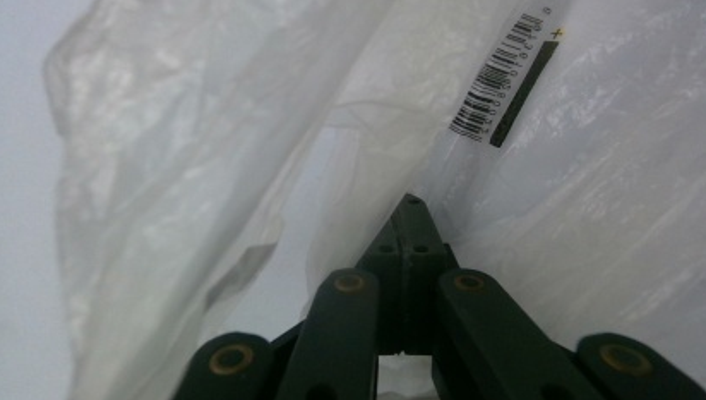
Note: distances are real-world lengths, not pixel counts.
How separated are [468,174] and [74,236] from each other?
0.14 metres

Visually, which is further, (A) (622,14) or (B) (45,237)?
(B) (45,237)

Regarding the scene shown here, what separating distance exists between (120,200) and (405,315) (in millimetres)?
116

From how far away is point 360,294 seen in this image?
6.8cm

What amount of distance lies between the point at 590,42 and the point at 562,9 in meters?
0.01

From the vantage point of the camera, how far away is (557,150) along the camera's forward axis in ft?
0.38

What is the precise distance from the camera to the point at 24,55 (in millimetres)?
141

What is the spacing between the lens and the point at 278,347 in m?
0.06

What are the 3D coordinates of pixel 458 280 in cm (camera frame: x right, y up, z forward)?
(2.0, -1.5, 7.1)

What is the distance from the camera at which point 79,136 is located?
0.13 meters

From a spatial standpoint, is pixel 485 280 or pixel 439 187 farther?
pixel 439 187

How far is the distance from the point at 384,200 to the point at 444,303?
46 mm

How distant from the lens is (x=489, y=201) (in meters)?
0.10

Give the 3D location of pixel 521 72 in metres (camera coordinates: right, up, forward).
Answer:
(0.051, 0.038, 0.111)

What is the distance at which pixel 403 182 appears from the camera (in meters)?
0.11

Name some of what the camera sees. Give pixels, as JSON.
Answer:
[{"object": "barcode label", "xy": [496, 84]}]

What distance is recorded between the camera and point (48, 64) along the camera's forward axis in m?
0.14

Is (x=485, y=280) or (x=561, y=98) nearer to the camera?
(x=485, y=280)
